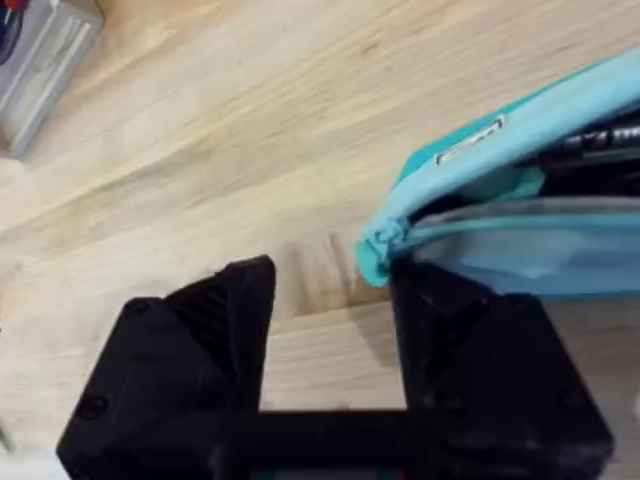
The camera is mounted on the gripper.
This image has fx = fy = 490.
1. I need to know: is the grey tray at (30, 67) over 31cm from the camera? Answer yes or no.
Yes
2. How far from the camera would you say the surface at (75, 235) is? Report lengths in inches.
Maybe 17.5in.
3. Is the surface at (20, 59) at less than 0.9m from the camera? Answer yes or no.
Yes
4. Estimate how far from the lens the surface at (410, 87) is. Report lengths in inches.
Its depth is about 10.6in.
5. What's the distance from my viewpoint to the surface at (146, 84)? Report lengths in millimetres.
395mm or so.
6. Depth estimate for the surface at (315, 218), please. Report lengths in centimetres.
30.1cm, roughly.
